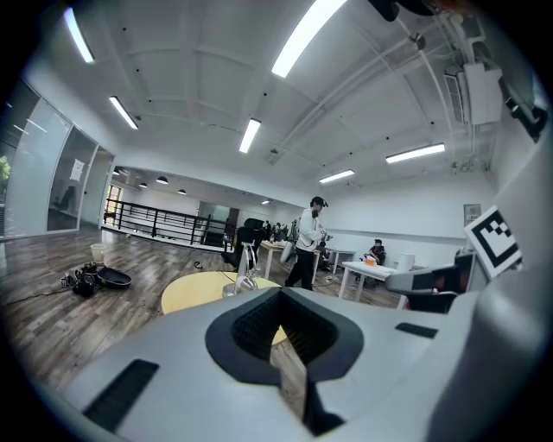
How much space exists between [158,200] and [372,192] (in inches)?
326.29

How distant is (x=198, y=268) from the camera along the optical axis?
2318 mm

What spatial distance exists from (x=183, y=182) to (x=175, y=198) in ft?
2.446

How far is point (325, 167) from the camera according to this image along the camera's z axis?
3935mm

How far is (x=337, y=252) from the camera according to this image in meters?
3.848

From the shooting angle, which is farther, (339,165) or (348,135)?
(339,165)

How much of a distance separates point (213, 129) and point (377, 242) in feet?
18.604

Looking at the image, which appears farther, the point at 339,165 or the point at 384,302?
the point at 339,165

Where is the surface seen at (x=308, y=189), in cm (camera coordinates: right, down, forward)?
(121.8, -140.8, 537.2)

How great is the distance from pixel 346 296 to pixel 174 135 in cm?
651.0

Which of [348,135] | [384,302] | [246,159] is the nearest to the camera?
[384,302]

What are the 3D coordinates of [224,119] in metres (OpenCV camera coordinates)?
(-1.508, -2.830, 2.869)

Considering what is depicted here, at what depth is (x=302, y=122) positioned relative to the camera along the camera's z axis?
2.500 metres

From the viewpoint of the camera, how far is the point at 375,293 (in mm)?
2369

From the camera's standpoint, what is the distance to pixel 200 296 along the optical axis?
18.29 inches

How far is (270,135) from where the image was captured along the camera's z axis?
3.295m

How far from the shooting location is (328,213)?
5.488m

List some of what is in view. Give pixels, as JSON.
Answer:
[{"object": "lamp", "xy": [248, 267]}]
